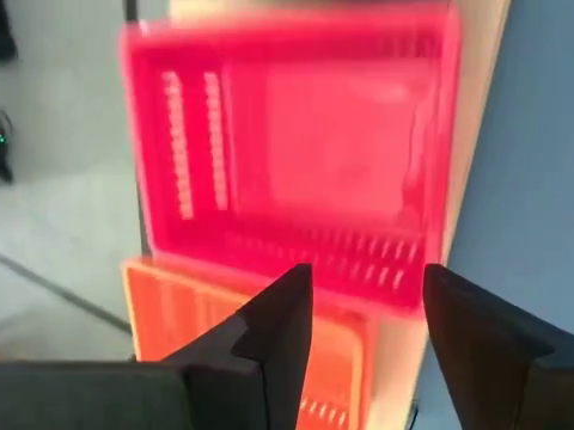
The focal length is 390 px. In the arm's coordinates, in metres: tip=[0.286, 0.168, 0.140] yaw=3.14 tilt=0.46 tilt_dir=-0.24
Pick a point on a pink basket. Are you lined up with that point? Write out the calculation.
Pink basket: pixel (291, 155)
Spot straight below the gripper: (446, 208)
Gap right in the image ≈ -0.093 m
Gap up in the image ≈ 0.026 m
Image right, in the arm's axes = (cos(yaw), sin(yaw)) = (cos(3.14), sin(3.14)) = (-1.000, 0.002)
Image up, in the arm's axes = (-sin(yaw), cos(yaw)) = (-0.002, -1.000)
Move = gap right × image right + gap up × image up = -0.093 × (-1.000, 0.002) + 0.026 × (-0.002, -1.000) = (0.093, -0.026) m
Goal = tip + move = (0.286, 0.168) + (0.093, -0.026) = (0.379, 0.142) m
Length of the move = √(0.093² + (-0.026)²) = 0.097 m
Lined up (within 0.02 m)? 0.097 ≥ 0.02, so no
